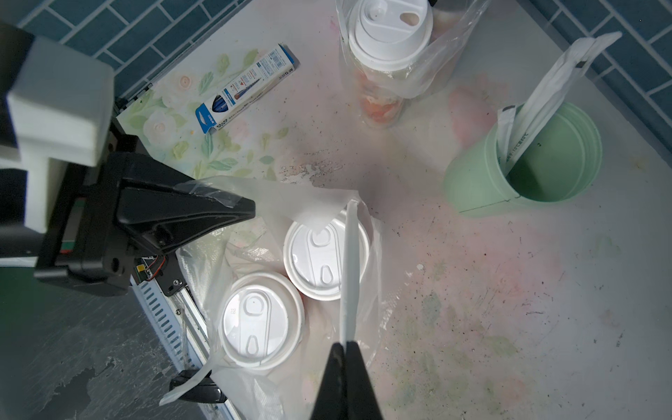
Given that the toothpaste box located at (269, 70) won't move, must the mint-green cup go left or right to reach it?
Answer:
Left.
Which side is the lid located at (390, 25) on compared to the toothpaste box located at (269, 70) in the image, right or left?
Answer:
Right.
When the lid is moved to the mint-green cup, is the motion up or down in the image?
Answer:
Down.
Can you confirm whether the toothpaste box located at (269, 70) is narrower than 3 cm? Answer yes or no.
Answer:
No.
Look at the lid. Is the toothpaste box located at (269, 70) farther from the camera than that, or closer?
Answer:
Farther.
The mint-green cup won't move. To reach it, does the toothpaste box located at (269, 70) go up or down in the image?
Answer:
Down.
